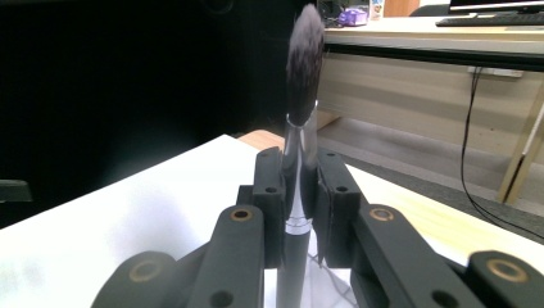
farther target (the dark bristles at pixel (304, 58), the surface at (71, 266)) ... the surface at (71, 266)
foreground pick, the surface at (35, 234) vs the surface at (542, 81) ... the surface at (35, 234)
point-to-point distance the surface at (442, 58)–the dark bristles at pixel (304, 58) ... 1.001 m
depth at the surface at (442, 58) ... 0.871 m
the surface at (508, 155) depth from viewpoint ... 1.186 m
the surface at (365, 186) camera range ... 0.473 m
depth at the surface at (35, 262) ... 0.369 m
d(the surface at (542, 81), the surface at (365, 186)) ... 1.041 m
